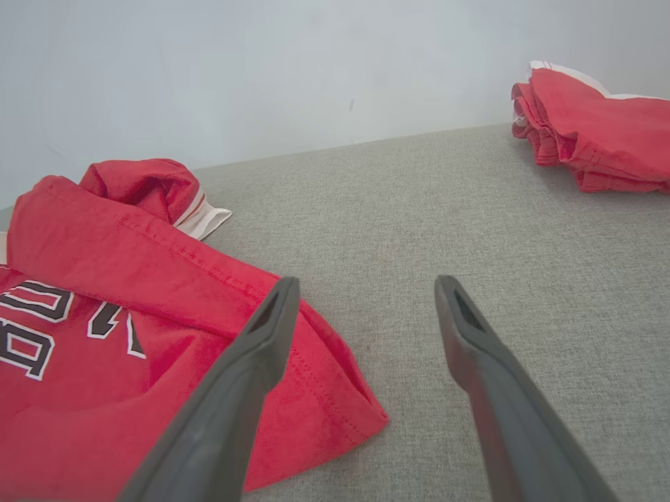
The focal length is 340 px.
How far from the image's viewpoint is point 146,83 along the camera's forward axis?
560 mm

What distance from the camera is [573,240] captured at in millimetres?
189

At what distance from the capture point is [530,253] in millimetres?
190

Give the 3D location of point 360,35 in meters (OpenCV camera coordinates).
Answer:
(0.035, -0.286, 0.467)

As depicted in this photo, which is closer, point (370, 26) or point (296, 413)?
point (296, 413)

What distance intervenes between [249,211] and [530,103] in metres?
0.243

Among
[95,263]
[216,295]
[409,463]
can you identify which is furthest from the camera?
[95,263]

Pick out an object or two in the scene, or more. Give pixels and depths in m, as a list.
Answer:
- garment (107, 307): 0.241 m

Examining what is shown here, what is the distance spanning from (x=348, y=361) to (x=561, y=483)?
0.387 feet

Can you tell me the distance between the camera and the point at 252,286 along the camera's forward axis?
211 millimetres

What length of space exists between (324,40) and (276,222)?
33.2cm

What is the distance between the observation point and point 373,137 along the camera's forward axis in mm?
544

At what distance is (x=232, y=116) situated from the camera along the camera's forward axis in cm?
56.7

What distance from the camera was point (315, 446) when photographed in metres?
0.141

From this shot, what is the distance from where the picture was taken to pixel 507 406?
0.200 feet

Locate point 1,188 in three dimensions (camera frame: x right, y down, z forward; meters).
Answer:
(-0.662, -0.123, 0.738)

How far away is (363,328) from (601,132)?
0.194 meters
